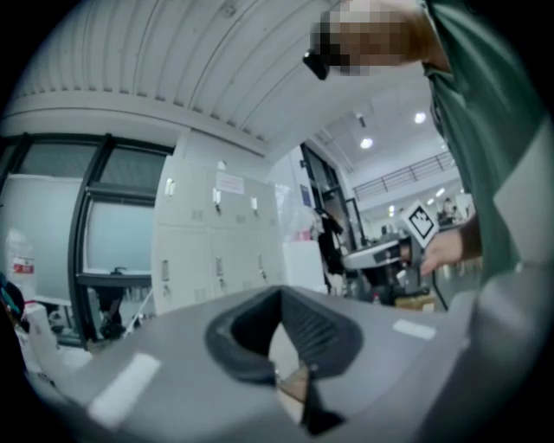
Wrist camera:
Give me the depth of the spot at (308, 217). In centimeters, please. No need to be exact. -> 171 centimeters.
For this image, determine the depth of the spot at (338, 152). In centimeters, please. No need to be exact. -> 478 centimeters.
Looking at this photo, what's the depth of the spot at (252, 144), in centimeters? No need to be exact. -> 165 centimeters.
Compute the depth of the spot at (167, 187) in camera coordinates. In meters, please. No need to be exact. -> 0.59 meters.
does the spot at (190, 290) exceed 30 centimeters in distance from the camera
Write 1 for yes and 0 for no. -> 1
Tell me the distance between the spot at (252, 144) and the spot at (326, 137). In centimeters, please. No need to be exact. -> 371 centimeters.
